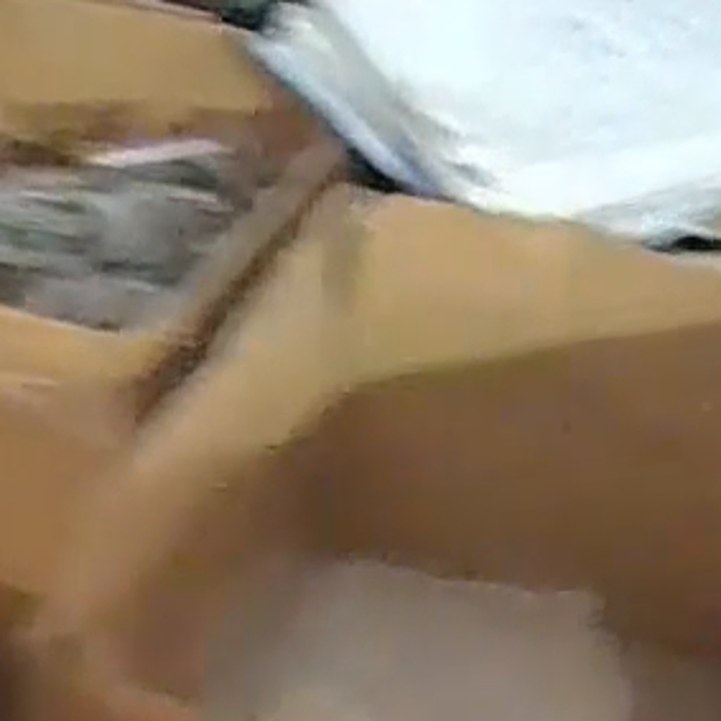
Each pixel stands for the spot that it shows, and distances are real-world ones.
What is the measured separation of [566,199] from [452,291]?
80 mm

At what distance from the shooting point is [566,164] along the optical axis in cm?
74.8

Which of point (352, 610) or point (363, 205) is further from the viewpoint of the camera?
point (352, 610)

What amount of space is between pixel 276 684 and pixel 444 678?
0.275ft

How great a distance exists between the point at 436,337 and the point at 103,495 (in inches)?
10.35

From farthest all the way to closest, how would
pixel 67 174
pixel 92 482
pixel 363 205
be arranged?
pixel 67 174 → pixel 363 205 → pixel 92 482

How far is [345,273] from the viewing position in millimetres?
678

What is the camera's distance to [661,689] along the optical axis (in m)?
0.70

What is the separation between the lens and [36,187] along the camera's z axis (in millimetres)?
727

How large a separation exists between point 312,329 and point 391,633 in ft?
0.61

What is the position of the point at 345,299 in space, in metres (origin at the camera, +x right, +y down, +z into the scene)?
(-0.007, -0.028, 0.685)

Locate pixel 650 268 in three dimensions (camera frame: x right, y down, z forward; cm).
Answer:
(13.6, -4.3, 67.3)

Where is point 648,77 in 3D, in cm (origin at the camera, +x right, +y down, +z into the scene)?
(15.6, -15.3, 78.7)

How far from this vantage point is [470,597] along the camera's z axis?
2.601ft

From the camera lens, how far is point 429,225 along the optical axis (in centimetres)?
68.2

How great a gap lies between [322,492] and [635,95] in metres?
0.27

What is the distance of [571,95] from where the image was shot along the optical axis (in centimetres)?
78.0

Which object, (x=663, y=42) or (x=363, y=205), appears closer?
(x=363, y=205)

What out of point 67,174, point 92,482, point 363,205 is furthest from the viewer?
point 67,174

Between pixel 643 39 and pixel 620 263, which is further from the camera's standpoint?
pixel 643 39

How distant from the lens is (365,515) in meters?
0.77

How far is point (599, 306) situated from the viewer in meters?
0.70

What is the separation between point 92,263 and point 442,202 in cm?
16.7
